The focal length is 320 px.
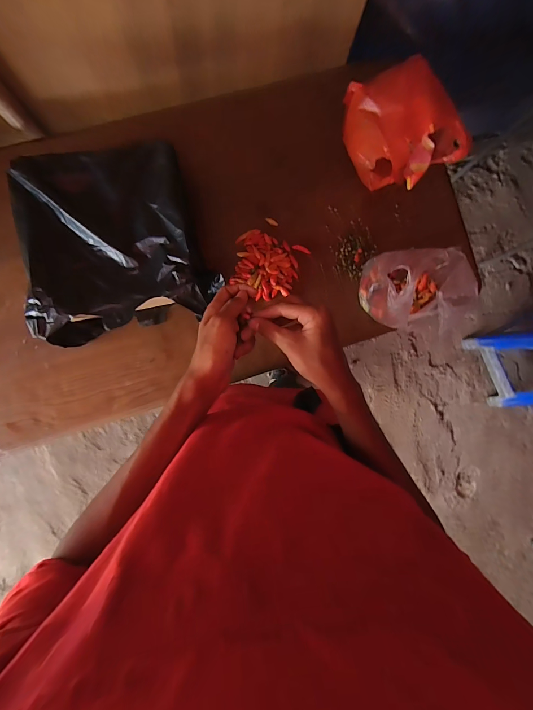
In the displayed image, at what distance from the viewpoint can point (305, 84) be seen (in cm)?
65.2

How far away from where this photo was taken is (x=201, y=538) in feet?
0.69

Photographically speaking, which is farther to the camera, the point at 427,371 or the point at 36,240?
the point at 427,371

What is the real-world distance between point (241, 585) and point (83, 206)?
2.053 feet

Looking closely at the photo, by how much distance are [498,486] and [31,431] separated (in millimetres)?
1805

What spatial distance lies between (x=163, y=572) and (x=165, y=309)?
1.826 ft

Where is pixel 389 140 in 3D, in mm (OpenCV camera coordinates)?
(226, -395, 592)

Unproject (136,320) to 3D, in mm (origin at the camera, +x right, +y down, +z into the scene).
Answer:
(-271, -72, 668)

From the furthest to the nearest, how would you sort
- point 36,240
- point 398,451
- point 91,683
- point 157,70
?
point 398,451
point 157,70
point 36,240
point 91,683

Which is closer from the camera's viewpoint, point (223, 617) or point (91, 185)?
point (223, 617)

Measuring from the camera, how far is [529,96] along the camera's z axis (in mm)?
1294

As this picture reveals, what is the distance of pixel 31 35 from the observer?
22.70 inches

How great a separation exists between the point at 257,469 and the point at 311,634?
13.9 cm

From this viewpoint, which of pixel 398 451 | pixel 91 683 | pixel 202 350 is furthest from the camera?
pixel 398 451

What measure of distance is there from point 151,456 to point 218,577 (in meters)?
0.17

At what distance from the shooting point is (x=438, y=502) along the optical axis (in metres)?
1.43

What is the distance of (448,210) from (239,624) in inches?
32.98

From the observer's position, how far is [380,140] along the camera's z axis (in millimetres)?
601

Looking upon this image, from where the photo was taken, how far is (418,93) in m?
0.61

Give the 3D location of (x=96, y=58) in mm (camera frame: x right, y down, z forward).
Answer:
(-347, -603, 654)

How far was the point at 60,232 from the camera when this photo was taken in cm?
55.3

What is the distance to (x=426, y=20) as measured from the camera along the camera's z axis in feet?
2.84
